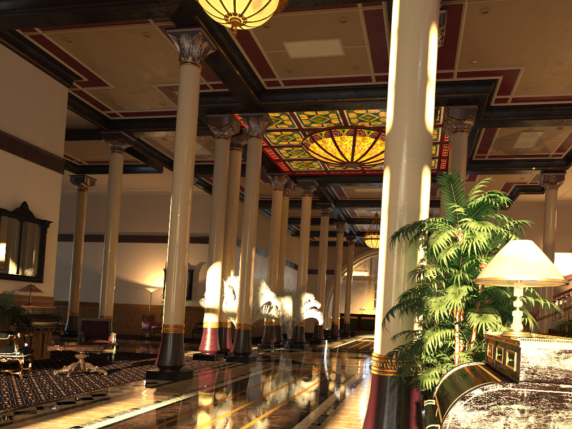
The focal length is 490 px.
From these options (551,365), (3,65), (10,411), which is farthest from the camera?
(3,65)

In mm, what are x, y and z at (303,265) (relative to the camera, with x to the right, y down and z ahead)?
(618, 1760, 17102)

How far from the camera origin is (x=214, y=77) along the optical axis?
11.4 meters

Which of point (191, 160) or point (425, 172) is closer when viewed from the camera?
point (425, 172)

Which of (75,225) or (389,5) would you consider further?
(75,225)

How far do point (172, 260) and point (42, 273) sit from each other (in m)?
3.75

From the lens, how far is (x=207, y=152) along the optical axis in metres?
16.5

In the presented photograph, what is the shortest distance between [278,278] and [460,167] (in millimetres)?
8239

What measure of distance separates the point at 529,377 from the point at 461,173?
9899 mm

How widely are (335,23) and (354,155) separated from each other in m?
5.32

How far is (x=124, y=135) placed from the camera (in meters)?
14.3

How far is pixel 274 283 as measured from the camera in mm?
16414

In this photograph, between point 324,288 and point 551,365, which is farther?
point 324,288

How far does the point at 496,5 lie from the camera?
824cm

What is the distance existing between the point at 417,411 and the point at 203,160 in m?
15.0

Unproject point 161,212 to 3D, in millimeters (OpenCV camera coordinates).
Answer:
(-5365, -9, 22125)

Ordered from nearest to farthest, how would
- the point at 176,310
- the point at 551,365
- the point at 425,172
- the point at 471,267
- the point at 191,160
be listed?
the point at 551,365, the point at 471,267, the point at 425,172, the point at 176,310, the point at 191,160

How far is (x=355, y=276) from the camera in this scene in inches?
1282

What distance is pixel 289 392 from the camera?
23.2ft

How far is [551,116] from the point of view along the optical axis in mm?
11357

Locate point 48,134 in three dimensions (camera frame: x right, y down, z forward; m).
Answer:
(-4.94, -1.60, 11.16)

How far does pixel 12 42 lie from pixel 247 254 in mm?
6035

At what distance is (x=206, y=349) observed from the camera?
11.4 metres
